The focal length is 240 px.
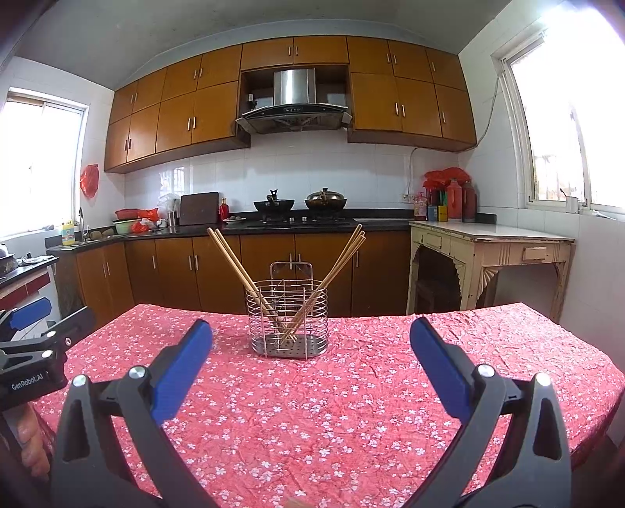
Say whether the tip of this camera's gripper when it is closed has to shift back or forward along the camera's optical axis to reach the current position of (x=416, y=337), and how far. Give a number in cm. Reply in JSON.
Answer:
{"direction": "back", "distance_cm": 2.8}

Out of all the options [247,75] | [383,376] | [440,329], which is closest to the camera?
[383,376]

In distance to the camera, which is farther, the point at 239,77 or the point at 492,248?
the point at 239,77

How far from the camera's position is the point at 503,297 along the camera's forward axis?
1.326m

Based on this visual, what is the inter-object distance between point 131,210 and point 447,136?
9.348ft

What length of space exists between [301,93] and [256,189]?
0.901 m

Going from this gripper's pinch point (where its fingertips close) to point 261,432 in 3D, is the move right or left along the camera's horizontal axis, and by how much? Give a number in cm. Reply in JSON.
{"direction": "left", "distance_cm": 6.2}

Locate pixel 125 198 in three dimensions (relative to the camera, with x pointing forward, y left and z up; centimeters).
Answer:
(205.0, 208.7, 63.8)

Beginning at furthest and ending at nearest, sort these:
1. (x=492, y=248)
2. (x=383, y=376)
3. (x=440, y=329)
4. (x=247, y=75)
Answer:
(x=247, y=75)
(x=492, y=248)
(x=440, y=329)
(x=383, y=376)

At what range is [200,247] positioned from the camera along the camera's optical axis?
5.041 ft

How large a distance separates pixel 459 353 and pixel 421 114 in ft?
6.418

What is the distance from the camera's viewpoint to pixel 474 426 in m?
0.042

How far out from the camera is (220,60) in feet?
4.673

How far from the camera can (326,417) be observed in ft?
0.848

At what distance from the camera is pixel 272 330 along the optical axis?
0.484m

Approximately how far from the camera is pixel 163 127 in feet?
5.097

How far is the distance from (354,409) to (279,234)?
4.276 feet

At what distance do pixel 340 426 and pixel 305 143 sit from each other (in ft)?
6.662

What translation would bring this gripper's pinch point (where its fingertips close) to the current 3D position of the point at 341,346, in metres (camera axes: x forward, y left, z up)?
(0.305, -0.057, -0.137)

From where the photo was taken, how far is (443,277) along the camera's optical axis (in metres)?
1.347

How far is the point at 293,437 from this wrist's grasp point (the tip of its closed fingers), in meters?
0.205

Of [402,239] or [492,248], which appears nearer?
[492,248]

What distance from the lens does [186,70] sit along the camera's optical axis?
1.439 m

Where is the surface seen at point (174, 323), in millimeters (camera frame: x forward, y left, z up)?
(495, 330, -165)

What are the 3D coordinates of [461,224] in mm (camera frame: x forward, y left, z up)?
(1320, -958, 198)

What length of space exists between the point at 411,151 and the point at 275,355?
2.073 meters
